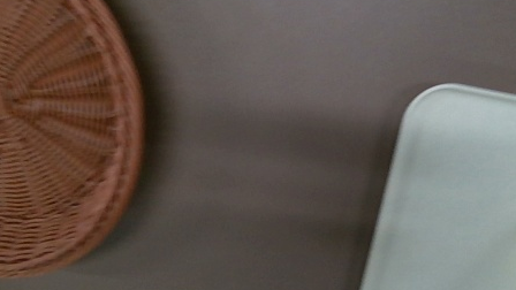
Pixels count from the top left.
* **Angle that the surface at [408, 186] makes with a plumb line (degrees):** 89
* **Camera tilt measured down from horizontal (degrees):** 74
